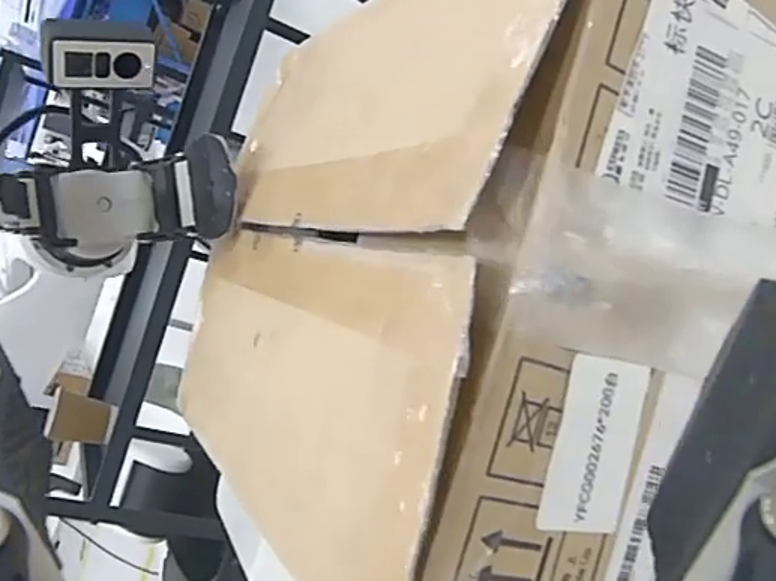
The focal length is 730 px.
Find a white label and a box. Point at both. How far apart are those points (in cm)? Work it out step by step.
White label: at (595, 443), depth: about 20.8 cm
Box: at (449, 476), depth: about 19.0 cm
Offset across the image: about 4.3 cm
Depth offset = 20.8 - 19.0 = 1.8 cm
Distance = sqrt(offset across the image^2 + depth offset^2) = sqrt(4.3^2 + 1.8^2) = 4.7 cm
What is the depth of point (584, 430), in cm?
20.5
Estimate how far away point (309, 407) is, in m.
0.261
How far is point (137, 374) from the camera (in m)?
0.894
